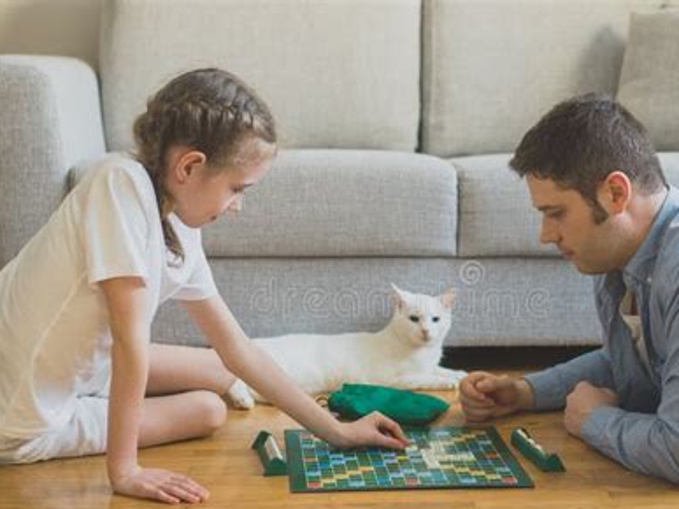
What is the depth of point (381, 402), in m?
2.49
